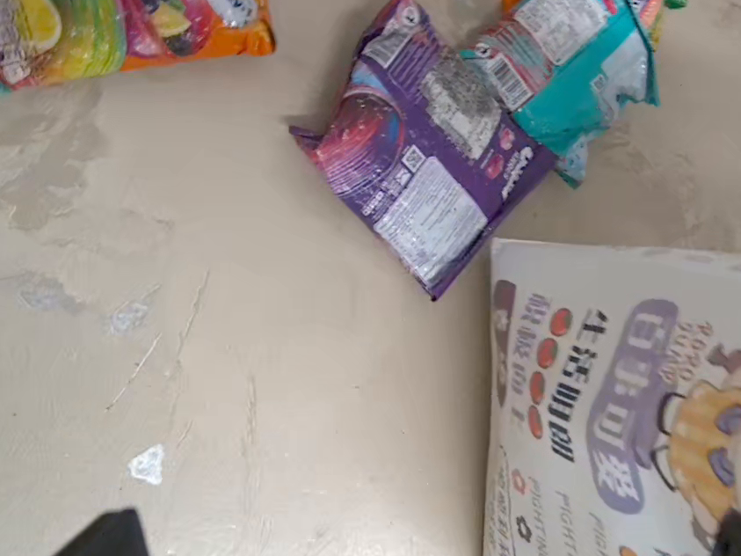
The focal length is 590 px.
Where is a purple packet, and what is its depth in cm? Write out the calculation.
Position in the image: (424, 154)
Edges: (352, 69), (496, 225)
Apparent span = √((496 - 352)² + (225 - 69)²) = 212 px
Physical span ≈ 13.2 cm
Depth = focal length × physical span / apparent span = 590 × 13.2 / 212 = 36.7 cm
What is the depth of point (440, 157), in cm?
36.6
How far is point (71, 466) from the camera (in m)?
0.28
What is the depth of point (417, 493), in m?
0.37
